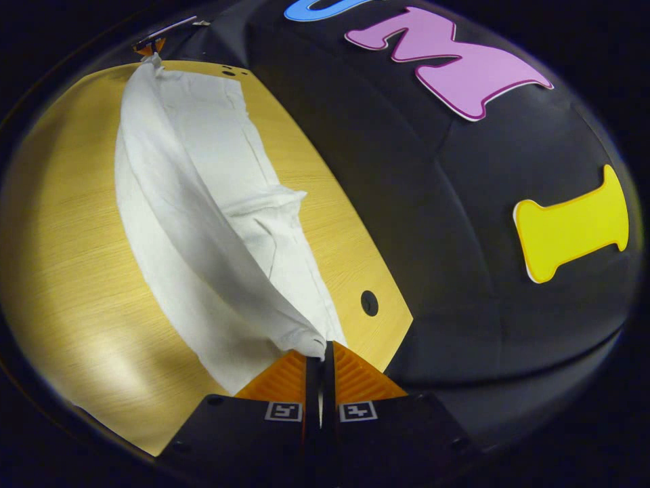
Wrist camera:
Q1. Compute the depth of the point at x=156, y=324 in camera coordinates. Use cm. Round it. Write numbers in words.
A1. fifteen centimetres

Q2. Measure the point at x=241, y=188 to the point at x=441, y=299, straight line. Use cm. Round it. Write numbers in words.
A2. forty-eight centimetres

Q3. How far does the point at x=445, y=151 sit from the point at x=460, y=115 (cm)? Round it. Write numbers in words.
A3. eight centimetres

Q4. How far away from the viewer does the point at x=445, y=151 sit (cm)? Round it. Write numbers in words.
A4. thirty centimetres

Q5. Give me the range from the camera to the point at x=284, y=90. Use cm. Round it. Write numbers in words.
A5. forty-eight centimetres

Q6. How distant is the point at x=284, y=90 from the point at x=156, y=324 (cm)? Round it. Write numbers in words.
A6. seventy centimetres

Q7. At what distance from the camera does the point at x=441, y=299 appear (cm)? Round it. Write numbers in words.
A7. forty-three centimetres

